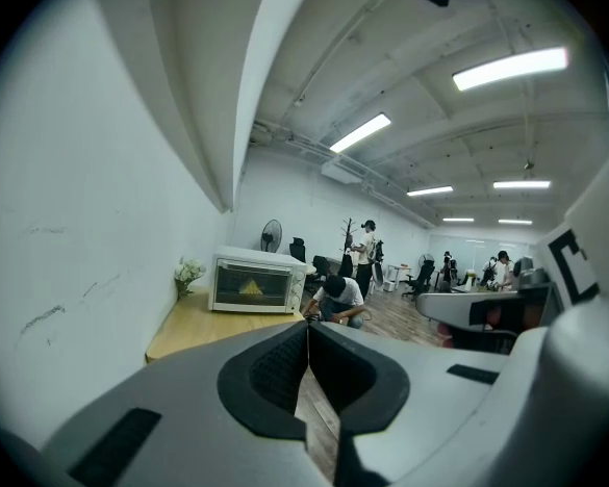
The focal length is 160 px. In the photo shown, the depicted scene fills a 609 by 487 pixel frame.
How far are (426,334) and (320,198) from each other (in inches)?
141.18

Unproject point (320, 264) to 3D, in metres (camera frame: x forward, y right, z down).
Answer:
(3.473, 0.349, 0.477)

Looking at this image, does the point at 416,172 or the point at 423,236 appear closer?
the point at 416,172

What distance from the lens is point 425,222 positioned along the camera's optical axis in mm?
5237

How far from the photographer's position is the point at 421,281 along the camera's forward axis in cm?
354.1

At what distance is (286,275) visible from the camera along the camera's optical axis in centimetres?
72.6

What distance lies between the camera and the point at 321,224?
387.0 cm

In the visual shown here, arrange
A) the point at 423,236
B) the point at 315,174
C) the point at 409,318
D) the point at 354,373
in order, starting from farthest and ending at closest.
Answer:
the point at 423,236 → the point at 315,174 → the point at 409,318 → the point at 354,373

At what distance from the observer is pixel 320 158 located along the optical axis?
11.802ft

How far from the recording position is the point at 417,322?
2.382 m

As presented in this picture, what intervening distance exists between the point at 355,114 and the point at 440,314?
2955 mm

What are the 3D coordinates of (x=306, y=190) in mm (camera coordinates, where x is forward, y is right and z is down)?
(3700, 51, -1274)

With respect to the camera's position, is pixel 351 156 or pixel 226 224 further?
pixel 351 156

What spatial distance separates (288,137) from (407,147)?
236.5cm

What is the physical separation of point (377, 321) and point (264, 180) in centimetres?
356.2

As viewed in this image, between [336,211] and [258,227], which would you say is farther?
[336,211]

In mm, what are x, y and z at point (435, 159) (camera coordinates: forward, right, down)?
(2672, 2919, -1886)

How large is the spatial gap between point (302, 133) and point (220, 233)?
240.9 centimetres

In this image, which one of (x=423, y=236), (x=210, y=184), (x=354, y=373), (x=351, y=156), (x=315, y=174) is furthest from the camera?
(x=423, y=236)

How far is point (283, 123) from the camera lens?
2440mm

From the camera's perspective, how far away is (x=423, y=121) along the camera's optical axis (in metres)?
1.780

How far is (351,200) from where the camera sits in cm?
422.6

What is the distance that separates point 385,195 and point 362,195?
0.691 metres
